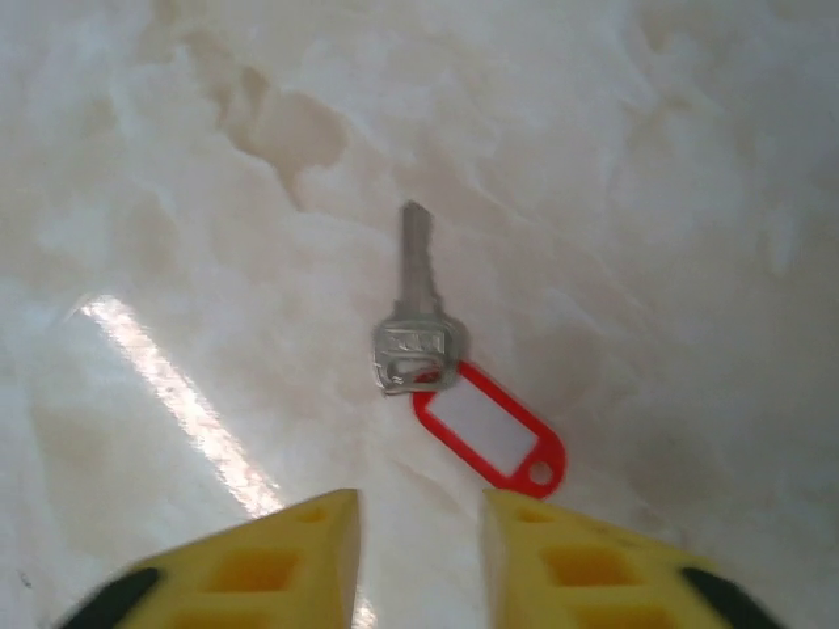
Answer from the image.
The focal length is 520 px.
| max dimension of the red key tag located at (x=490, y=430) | 4.1 cm |
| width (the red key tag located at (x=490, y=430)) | 2.2 cm |
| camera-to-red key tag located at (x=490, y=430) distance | 14.6 cm |
